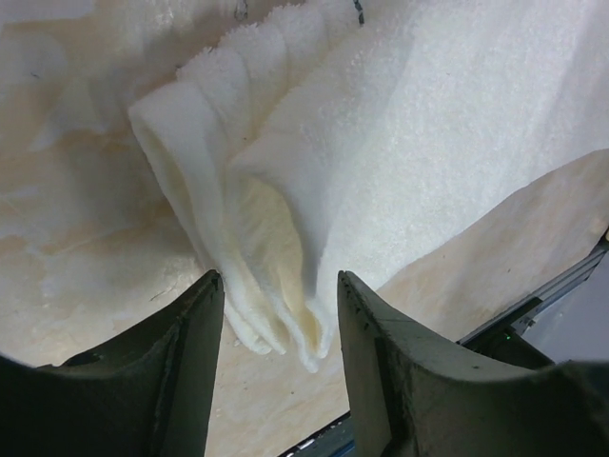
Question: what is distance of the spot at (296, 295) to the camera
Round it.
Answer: 16 cm

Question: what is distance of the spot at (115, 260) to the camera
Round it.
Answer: 13 cm

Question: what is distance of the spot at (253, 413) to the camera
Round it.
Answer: 25 cm

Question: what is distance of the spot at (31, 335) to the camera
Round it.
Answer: 13 cm

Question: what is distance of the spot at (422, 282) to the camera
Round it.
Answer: 29 cm

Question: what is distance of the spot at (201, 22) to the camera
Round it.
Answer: 11 cm

